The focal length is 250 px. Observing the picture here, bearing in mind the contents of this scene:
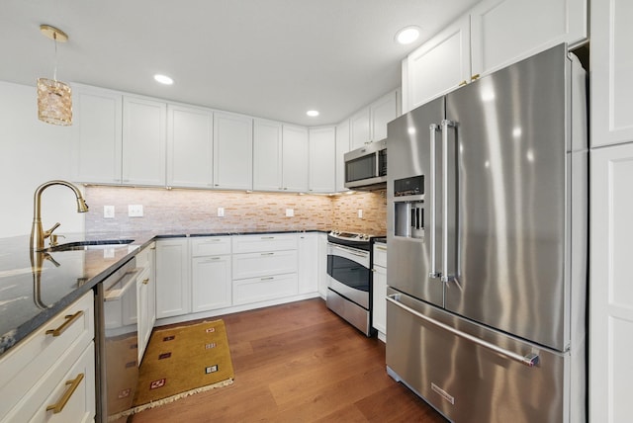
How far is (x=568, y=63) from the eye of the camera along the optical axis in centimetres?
94

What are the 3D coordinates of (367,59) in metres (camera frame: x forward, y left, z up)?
(1.99, -0.41, 1.22)

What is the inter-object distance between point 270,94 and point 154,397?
267 centimetres

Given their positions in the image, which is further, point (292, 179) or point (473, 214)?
point (292, 179)

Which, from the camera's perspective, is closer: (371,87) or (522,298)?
(522,298)

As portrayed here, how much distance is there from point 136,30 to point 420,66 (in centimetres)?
197

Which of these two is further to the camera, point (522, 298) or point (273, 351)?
point (273, 351)

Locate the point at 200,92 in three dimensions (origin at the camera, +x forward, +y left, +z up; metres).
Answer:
(2.57, 1.20, 1.23)

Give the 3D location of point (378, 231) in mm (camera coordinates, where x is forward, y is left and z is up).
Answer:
(2957, -736, -241)

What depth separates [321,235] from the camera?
3318 mm

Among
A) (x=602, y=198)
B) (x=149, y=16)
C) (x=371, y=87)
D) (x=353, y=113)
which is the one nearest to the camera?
(x=602, y=198)

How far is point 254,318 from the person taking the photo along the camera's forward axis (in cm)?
271

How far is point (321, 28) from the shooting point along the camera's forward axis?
5.42ft

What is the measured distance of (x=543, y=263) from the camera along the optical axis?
981 mm

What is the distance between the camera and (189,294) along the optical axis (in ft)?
8.68

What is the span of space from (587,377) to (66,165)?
4.12 m

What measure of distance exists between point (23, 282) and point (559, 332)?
1884mm

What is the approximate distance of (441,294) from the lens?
1345 mm

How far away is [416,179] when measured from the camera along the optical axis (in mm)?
1526

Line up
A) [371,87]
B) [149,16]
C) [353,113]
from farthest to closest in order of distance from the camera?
[353,113]
[371,87]
[149,16]

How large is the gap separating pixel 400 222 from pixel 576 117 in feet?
3.17

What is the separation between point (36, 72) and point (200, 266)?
225cm

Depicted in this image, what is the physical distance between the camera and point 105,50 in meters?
1.89
